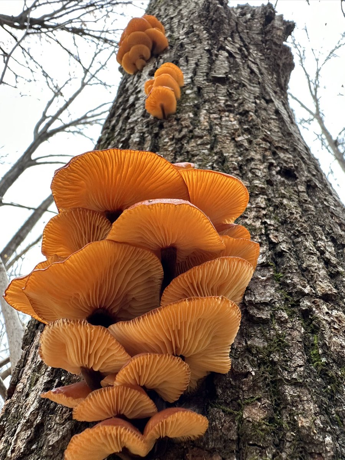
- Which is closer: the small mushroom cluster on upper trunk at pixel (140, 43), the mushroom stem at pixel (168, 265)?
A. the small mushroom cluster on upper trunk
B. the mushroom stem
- B
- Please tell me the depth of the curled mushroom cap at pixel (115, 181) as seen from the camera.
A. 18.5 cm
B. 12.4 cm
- A
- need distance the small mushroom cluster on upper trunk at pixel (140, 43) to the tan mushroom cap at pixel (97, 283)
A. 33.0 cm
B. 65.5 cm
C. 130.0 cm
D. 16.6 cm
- A
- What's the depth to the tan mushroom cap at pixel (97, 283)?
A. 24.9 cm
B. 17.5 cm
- B
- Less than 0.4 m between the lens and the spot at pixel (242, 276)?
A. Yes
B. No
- A
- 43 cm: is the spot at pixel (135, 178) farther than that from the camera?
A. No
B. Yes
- A
